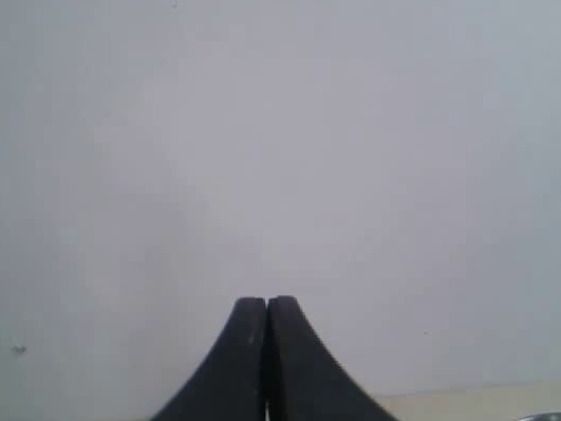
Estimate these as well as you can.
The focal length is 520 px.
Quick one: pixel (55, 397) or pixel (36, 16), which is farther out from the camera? pixel (55, 397)
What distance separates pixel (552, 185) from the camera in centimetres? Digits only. 56.3
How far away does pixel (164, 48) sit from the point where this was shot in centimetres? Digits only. 54.1
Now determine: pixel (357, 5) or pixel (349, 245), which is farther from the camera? pixel (349, 245)
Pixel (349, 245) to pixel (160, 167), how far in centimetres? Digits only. 23.3
